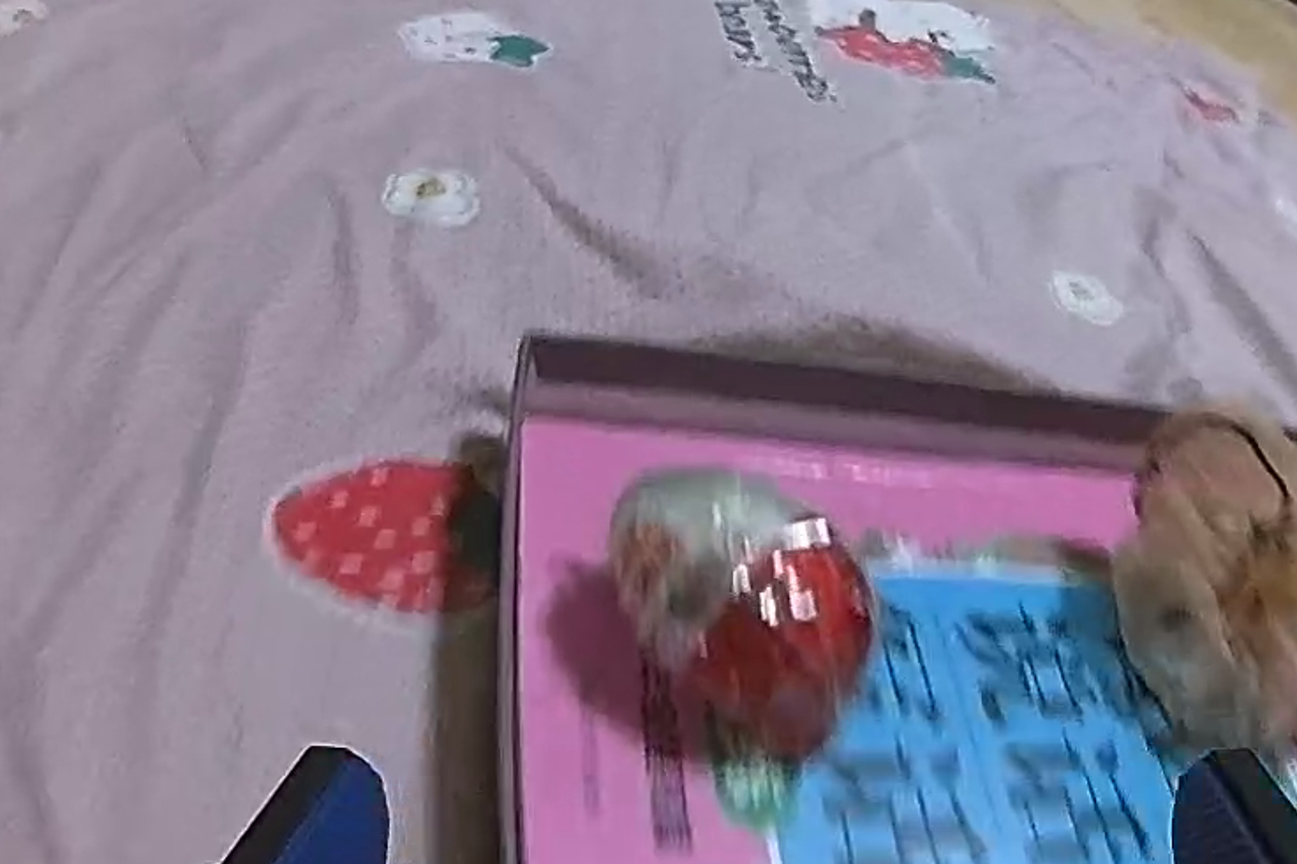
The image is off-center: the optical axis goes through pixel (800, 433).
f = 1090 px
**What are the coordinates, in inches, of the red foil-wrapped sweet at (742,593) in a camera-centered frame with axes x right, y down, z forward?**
-0.4, 1.1, 9.4

